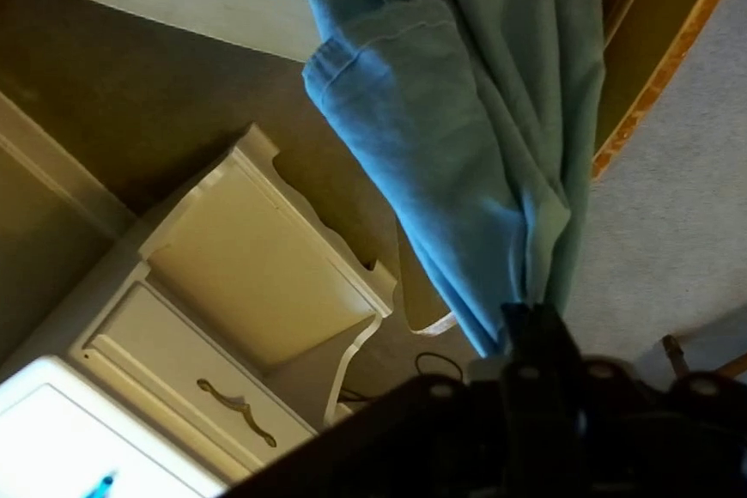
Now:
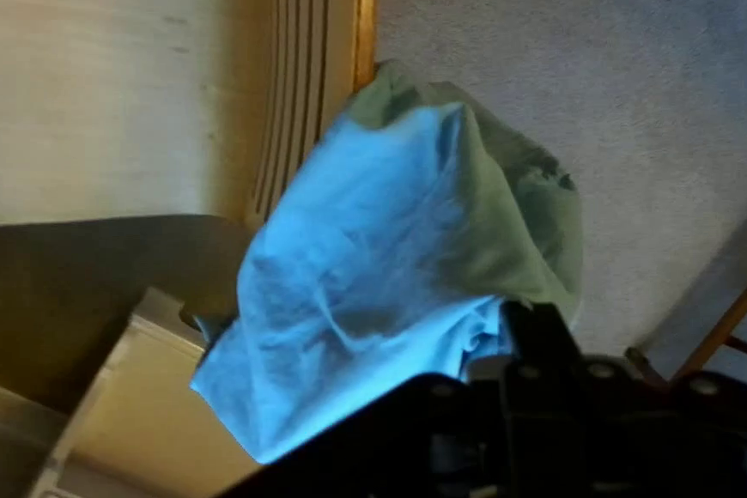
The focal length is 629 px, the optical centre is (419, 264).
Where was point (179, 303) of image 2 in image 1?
[275, 150]
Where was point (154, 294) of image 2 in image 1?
[256, 133]
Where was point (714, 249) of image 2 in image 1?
out of view
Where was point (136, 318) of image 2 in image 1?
[236, 151]
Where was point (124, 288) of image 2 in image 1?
[229, 116]
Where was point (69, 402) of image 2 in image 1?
[142, 204]
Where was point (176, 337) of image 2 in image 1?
[266, 180]
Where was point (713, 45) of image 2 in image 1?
out of view
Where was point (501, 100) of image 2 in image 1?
hidden
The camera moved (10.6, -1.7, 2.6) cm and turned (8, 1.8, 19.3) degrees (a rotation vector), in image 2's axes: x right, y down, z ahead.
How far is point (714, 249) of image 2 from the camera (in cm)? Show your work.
Same point in image 1: out of view, so can't triangulate
Estimated depth ≈ 124.2 cm
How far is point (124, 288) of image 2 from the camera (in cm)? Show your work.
Same point in image 1: (229, 116)
Lens distortion: small
Without the rotation = (229, 116) rotated by (-8, -1.8, -19.3) degrees = (187, 277)
Shift in x = 187 - 124 = 63 px
Pixels from centre = 187 - 419 = -232 px
Depth = (focal length × move right - pixels from centre × move ahead) / shift = (629 × 10.6 - (-232) × 2.6) / 63 = (6667.4 - (-603.2)) / 63 = 7270.6 / 63 = 115.4 cm
